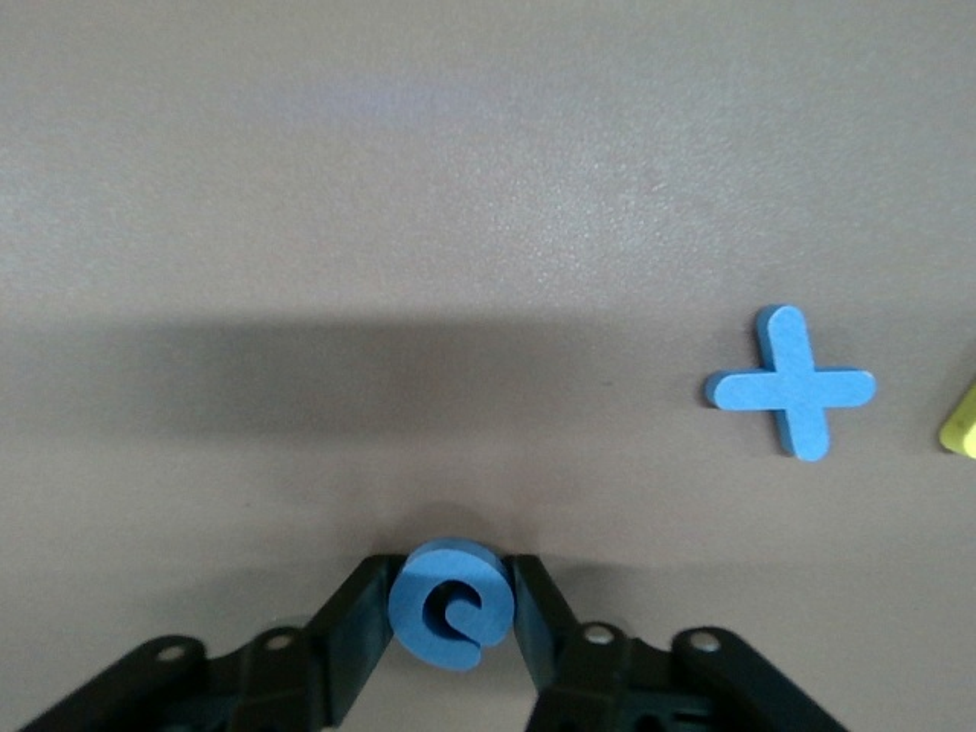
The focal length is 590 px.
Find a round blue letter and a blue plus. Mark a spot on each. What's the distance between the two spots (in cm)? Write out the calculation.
Round blue letter: pixel (452, 606), depth ≈ 14.4 cm
Blue plus: pixel (792, 385), depth ≈ 13.8 cm
Difference across the image ≈ 9.7 cm
Depth difference = 14.4 − 13.8 = 0.6 cm
Total distance = √(difference across the image² + depth difference²) = √(9.7² + 0.6²) = 9.7 cm
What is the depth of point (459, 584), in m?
0.15
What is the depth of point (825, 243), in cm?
13.9
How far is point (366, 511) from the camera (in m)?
0.15
